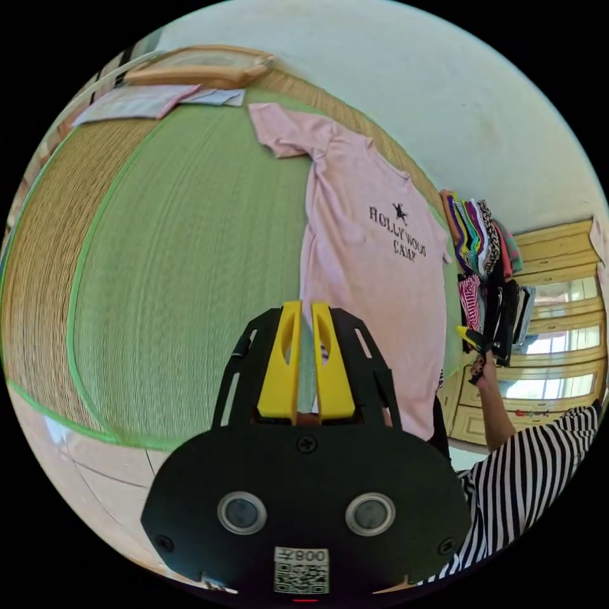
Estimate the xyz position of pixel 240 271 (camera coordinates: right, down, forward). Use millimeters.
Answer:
(-95, -54, 235)

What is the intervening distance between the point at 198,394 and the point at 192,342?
0.068m

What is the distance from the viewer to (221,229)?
0.224 metres

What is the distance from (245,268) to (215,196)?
12.8 centimetres

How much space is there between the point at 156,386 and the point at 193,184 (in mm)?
289

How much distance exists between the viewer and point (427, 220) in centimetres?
61.5

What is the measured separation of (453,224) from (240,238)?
126.6 cm

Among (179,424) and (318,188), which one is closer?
(179,424)

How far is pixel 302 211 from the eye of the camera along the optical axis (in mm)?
296

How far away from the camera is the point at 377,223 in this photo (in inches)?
16.05

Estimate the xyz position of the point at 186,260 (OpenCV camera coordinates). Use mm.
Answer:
(-159, -65, 198)

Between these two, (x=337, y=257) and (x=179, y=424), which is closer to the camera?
(x=179, y=424)

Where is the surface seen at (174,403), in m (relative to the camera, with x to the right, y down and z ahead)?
(-0.170, 0.119, 0.170)

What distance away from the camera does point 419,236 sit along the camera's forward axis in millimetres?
537

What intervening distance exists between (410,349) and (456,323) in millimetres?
549

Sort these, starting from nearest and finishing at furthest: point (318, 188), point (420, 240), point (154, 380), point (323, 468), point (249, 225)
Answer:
point (323, 468) < point (154, 380) < point (249, 225) < point (318, 188) < point (420, 240)

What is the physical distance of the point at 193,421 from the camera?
180mm

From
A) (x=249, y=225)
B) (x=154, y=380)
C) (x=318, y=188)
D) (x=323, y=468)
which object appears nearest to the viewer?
(x=323, y=468)

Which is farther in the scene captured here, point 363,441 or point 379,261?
point 379,261

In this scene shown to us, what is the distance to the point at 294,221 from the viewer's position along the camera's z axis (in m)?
0.287

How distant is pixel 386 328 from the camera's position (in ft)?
1.244

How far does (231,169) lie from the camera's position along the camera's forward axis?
23.1cm

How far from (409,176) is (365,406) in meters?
0.898
